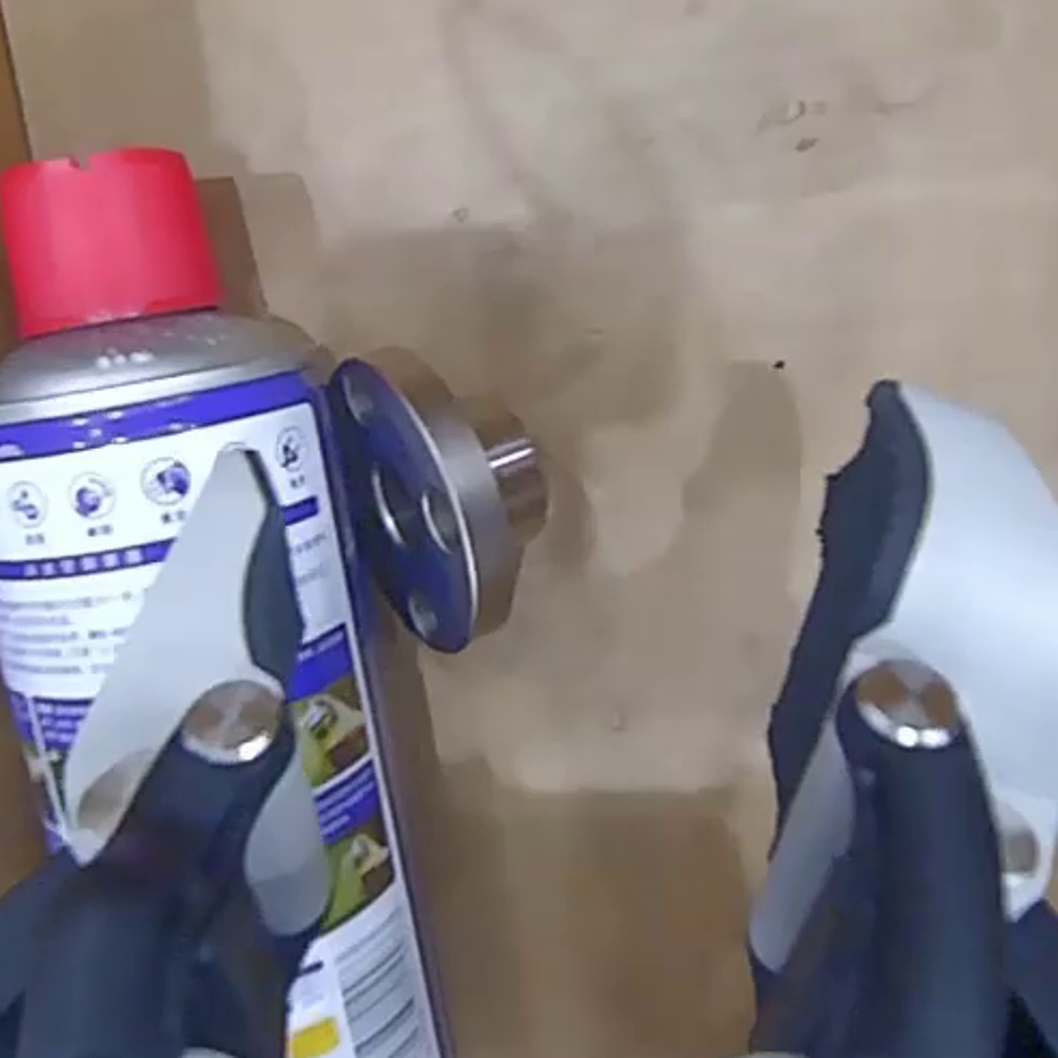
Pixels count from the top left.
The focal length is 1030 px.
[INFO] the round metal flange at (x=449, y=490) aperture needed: 34 mm.
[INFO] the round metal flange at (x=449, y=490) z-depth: 161 mm.
